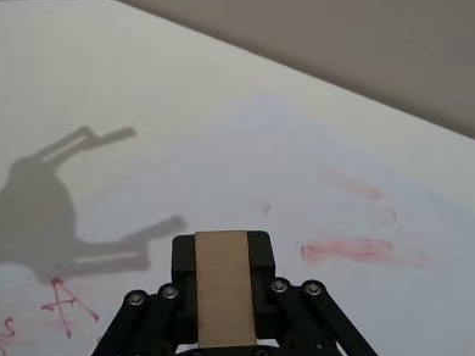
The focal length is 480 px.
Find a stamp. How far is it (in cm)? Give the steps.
Position in the image: (223, 291)
Edge pixels: (198, 290), (251, 287)
Apparent span = √((251 - 198)² + (290 - 287)²) = 53 px
Actual span ≈ 1.6 cm
Depth = focal length · actual span / apparent span = 480 · 1.6 / 53 = 14.5 cm
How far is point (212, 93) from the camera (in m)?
0.387
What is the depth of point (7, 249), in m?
0.287
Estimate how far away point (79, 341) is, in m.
0.247
